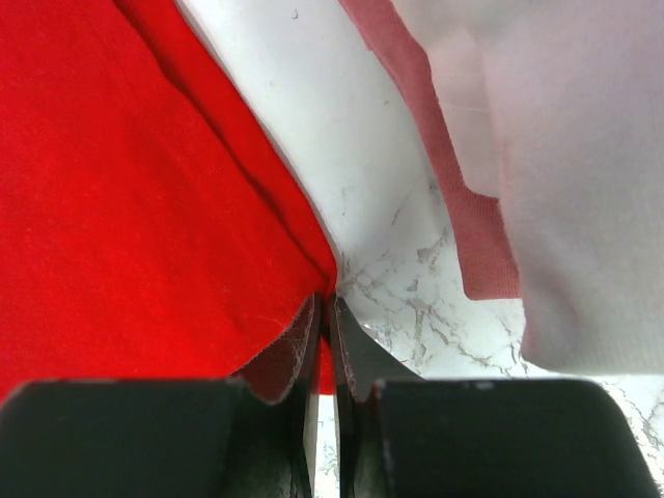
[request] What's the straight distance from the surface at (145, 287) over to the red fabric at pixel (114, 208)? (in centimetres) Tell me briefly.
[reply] roughly 3.5 centimetres
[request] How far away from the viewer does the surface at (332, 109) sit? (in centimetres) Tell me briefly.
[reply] Approximately 13.1 centimetres.
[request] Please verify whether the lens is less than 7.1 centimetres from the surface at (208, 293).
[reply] No
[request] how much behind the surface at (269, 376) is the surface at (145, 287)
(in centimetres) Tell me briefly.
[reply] The surface at (145, 287) is 9.0 centimetres farther back.
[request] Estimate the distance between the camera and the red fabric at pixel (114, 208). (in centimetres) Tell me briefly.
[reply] It's about 16.1 centimetres away.
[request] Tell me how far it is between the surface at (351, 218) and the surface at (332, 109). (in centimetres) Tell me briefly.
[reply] Roughly 3.6 centimetres in a straight line.
